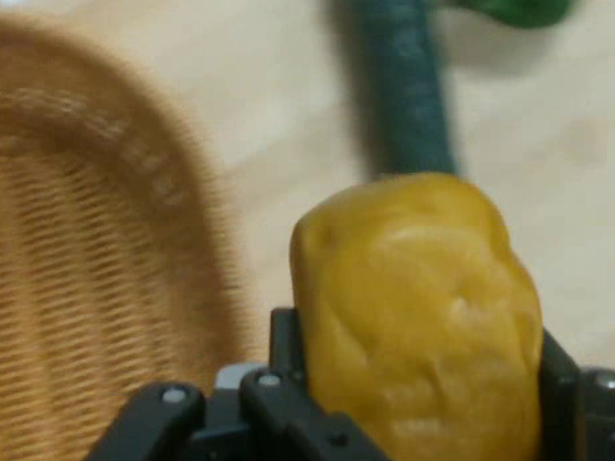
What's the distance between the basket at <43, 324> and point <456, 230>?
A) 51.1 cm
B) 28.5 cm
B
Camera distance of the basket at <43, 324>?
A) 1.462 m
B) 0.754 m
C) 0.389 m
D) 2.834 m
C
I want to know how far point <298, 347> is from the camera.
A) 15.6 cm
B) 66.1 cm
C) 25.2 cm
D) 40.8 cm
A
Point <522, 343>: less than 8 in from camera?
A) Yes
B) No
A
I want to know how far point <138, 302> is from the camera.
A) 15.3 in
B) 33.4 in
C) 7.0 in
A
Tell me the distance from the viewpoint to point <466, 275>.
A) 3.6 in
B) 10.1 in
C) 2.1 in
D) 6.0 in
D
